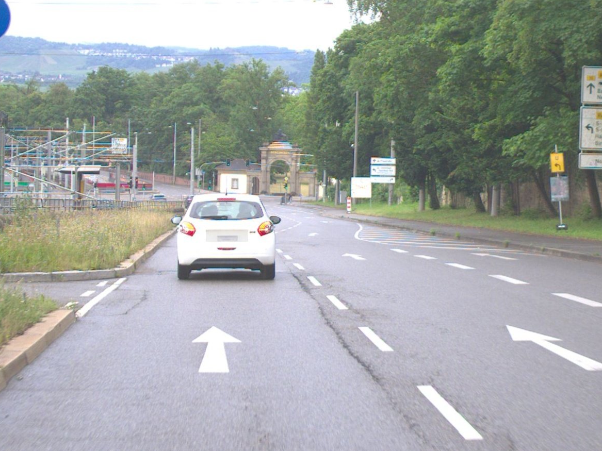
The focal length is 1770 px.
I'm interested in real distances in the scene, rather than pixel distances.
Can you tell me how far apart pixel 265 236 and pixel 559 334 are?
11.3 meters

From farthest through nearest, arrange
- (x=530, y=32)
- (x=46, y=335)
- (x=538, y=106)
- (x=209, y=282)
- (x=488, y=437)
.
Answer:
(x=538, y=106), (x=530, y=32), (x=209, y=282), (x=46, y=335), (x=488, y=437)

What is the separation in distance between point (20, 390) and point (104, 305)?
9329 mm

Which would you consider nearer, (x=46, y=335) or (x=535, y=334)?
(x=46, y=335)

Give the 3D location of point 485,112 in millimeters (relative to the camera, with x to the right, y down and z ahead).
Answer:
(7948, -4846, 76158)

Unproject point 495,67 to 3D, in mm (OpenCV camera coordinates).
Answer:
(7656, -6173, 69300)

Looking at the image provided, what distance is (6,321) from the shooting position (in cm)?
1513

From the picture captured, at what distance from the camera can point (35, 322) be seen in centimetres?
1677

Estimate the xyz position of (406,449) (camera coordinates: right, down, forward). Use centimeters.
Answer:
(63, 133, 1056)

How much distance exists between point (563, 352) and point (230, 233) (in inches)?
516

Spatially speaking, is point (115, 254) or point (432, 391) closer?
point (432, 391)

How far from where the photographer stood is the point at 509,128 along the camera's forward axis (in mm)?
70306

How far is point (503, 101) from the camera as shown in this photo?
248ft

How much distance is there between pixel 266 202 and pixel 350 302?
5.84 meters

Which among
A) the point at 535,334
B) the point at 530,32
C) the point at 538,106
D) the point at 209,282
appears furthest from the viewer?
the point at 538,106

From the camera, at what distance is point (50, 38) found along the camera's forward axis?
65.6 feet

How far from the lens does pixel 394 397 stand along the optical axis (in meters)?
13.0

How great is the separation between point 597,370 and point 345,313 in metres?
7.34

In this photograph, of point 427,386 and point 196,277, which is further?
point 196,277

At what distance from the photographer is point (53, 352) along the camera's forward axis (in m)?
15.9

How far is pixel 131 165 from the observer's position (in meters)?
76.9

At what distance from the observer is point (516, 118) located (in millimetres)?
69697

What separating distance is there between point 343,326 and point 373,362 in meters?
3.87
